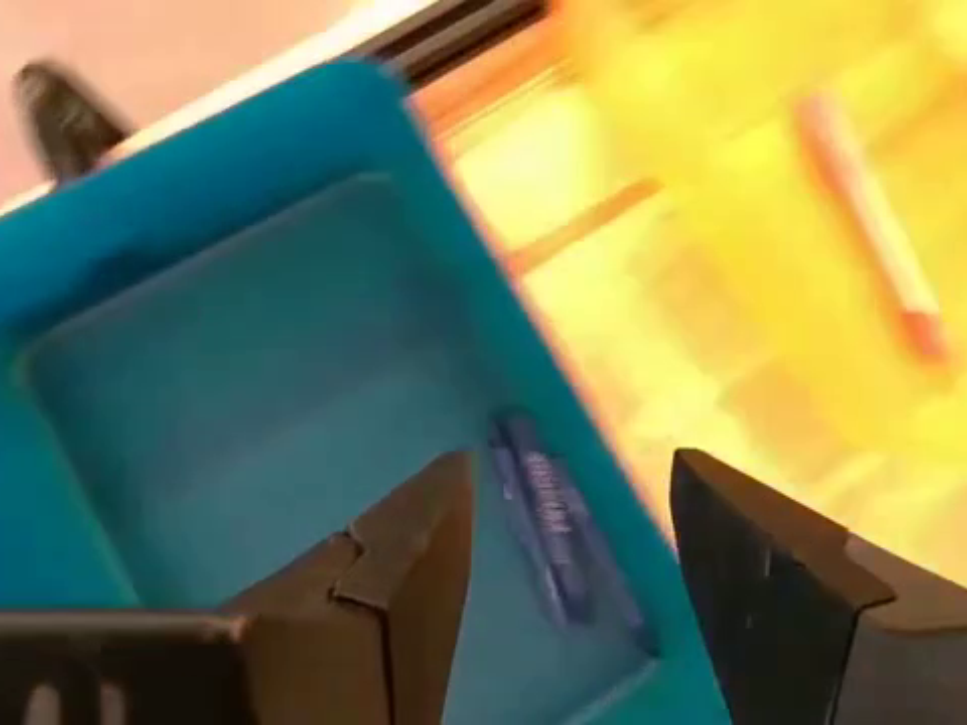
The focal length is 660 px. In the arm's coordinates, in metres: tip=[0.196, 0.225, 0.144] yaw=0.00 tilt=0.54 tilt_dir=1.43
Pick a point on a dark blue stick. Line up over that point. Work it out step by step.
Dark blue stick: pixel (544, 528)
Going straight down, the gripper lands at: (520, 487)
Error right in the picture ≈ 0.010 m
Error up in the picture ≈ -0.016 m
Picture right, in the arm's axes = (cos(yaw), sin(yaw)) = (cos(0.00), sin(0.00)) = (1.000, 0.000)
Picture up, in the arm's axes = (-sin(yaw), cos(yaw)) = (0.000, 1.000)
Move = error right × picture right + error up × picture up = 0.010 × (1.000, 0.000) + (-0.016) × (0.000, 1.000) = (0.010, -0.016) m
New position = tip + move = (0.196, 0.225) + (0.010, -0.016) = (0.206, 0.209) m
Distance to move = √(0.010² + (-0.016)²) = 0.019 m
Lined up before the move (within 0.02 m)? 0.019 < 0.02, so yes
